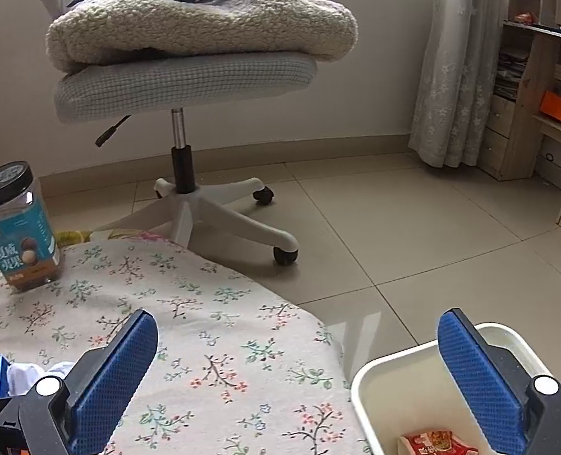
> I'd like the distance from the camera to the spot at (x=267, y=101). Give it in cm.
128.6
> Does the gap between the lens and the spot at (x=239, y=159) exceed 330 cm? Reply YES or NO.
NO
> How far does the spot at (x=163, y=255) lie from the point of view of this shot (cm)?
49.3
> How long would a straight line from the spot at (x=444, y=200) to the spot at (x=267, y=101) be (cm)?
77.2
